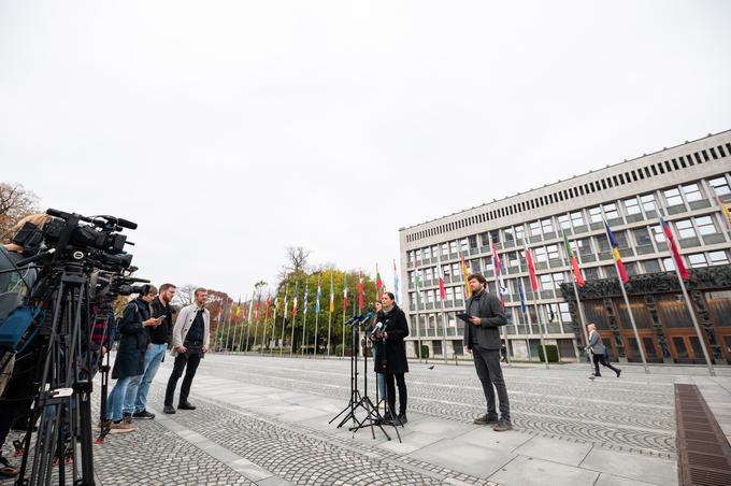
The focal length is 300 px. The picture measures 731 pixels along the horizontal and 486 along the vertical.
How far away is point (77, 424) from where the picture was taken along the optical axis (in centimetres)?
249

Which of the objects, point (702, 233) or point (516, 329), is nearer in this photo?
point (702, 233)

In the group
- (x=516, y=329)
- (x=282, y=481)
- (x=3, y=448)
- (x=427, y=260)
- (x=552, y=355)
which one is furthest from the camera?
(x=427, y=260)

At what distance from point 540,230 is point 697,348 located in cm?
1578

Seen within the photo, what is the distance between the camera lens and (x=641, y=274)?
2577cm

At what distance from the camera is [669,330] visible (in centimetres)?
2372

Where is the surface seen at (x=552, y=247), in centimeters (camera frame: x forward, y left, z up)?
(3322, -2044, -53)

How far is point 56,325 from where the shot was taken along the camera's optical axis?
93.8 inches

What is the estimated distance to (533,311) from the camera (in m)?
32.7

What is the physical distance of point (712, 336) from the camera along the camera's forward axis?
21.9 meters

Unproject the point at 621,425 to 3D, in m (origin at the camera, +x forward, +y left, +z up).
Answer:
(5.08, -4.30, -3.05)

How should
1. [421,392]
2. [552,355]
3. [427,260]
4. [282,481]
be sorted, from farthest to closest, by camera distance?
[427,260] → [552,355] → [421,392] → [282,481]

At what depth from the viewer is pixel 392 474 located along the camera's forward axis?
318 cm

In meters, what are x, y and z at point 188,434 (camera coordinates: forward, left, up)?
(4.62, 2.70, -2.93)

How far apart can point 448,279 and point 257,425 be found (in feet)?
125

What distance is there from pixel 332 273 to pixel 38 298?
3795cm

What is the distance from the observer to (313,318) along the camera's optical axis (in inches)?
1521

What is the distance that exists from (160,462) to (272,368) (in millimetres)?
15164

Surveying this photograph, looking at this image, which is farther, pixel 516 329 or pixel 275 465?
pixel 516 329

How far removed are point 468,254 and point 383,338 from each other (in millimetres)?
37045

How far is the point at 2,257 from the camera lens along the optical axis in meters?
2.78

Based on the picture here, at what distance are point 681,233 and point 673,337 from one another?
928cm

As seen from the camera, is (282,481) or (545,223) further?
(545,223)
